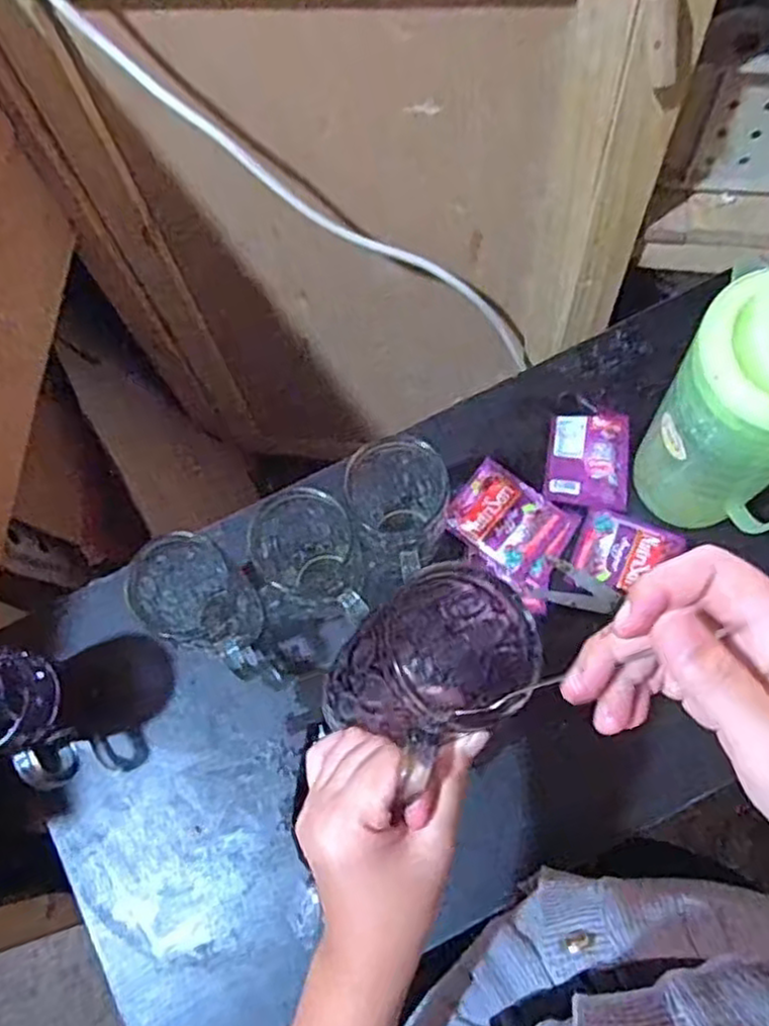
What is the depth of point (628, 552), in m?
0.618
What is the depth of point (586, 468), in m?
0.629
